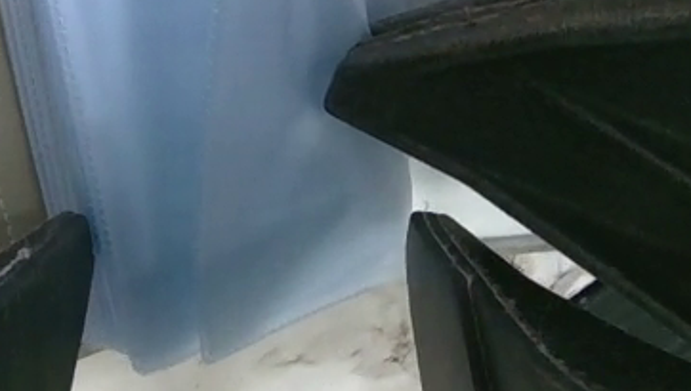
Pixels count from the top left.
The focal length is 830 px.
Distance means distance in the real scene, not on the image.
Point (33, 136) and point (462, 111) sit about 7.9 cm from each other.
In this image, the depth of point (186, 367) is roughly 19.0 cm.
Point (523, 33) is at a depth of 12.1 cm.
